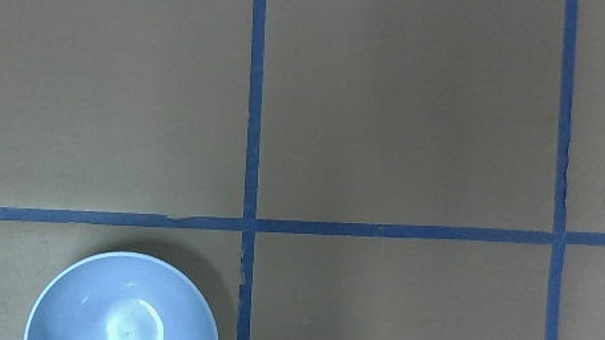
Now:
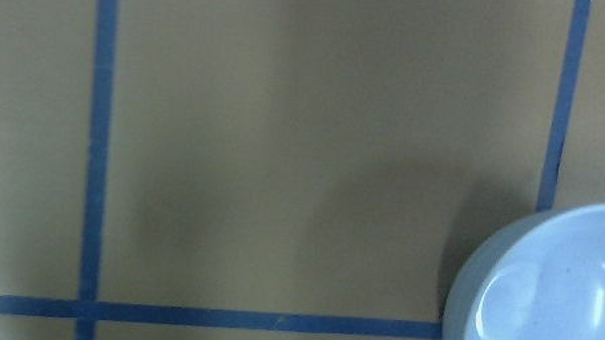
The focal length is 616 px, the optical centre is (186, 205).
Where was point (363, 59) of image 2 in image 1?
[420, 51]
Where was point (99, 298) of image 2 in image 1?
[257, 216]
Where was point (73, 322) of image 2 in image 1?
[240, 233]
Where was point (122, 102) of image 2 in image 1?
[266, 90]
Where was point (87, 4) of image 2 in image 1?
[242, 33]
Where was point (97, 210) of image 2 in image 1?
[253, 159]
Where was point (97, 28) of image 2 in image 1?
[248, 46]
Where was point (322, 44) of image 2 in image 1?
[392, 44]
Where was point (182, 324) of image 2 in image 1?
[313, 233]
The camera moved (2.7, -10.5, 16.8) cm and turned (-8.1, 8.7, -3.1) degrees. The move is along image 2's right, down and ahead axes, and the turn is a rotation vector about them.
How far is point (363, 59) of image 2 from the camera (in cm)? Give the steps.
Match in image 1: (420, 51)
Lens distortion: small
With the camera's turn undone = (420, 51) rotated by (8.1, -8.7, 3.1) degrees = (336, -25)
Disparity in y = -25 - 59 = -84 px
Pixels from centre = -25 - 205 = -230 px
Depth = (focal length · move down - pixels from centre · move ahead) / disparity = (616 · (-10.5) - (-230) · 16.8) / (-84) = (-6468 - (-3864)) / (-84) = -2604 / (-84) = 31.0 cm
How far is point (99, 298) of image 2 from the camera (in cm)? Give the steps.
Match in image 1: (257, 216)
Lens distortion: small
With the camera's turn undone = (257, 216) rotated by (8.1, -8.7, 3.1) degrees = (165, 130)
Disparity in y = 130 - 298 = -168 px
Pixels from centre = 130 - 205 = -75 px
Depth = (focal length · move down - pixels from centre · move ahead) / disparity = (616 · (-10.5) - (-75) · 16.8) / (-168) = (-6468 - (-1260)) / (-168) = -5208 / (-168) = 31.0 cm
